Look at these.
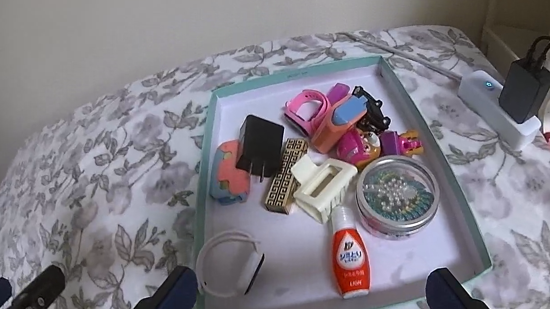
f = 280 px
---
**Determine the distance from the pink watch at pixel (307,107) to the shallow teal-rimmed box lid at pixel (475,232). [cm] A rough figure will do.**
23 cm

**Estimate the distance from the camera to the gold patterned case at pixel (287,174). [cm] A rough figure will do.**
25 cm

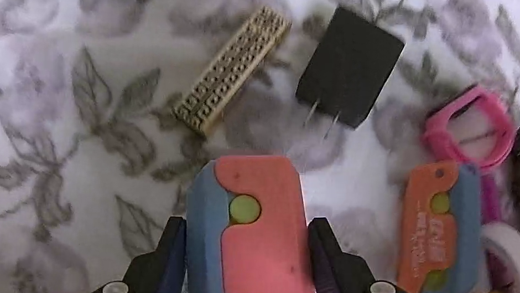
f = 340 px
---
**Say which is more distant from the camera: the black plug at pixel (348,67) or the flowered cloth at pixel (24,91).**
the flowered cloth

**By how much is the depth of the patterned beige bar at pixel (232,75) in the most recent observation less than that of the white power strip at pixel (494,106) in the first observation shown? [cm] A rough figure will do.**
9 cm

